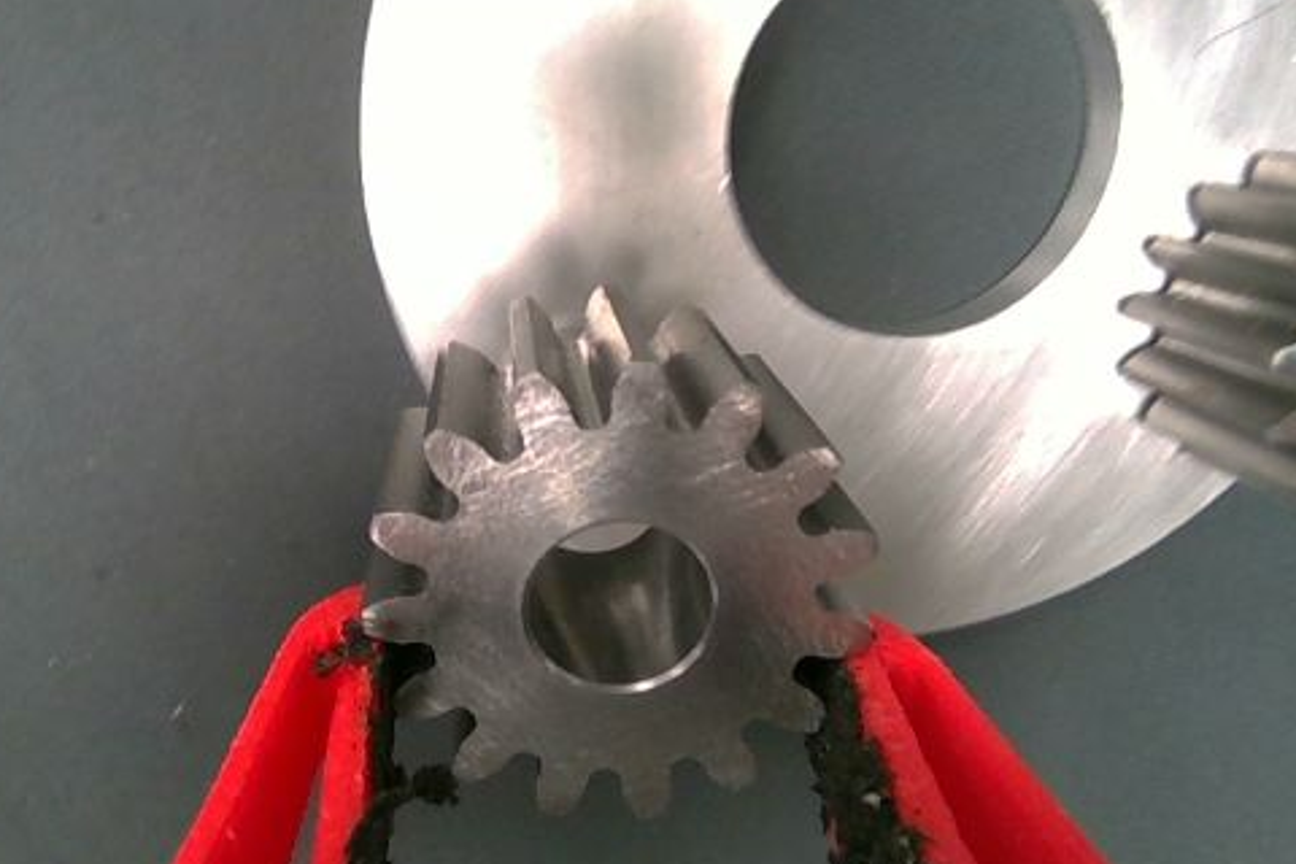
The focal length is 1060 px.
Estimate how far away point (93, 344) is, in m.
0.139
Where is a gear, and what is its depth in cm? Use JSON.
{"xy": [616, 560], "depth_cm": 9.8}
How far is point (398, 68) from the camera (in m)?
0.127
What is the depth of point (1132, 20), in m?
0.132
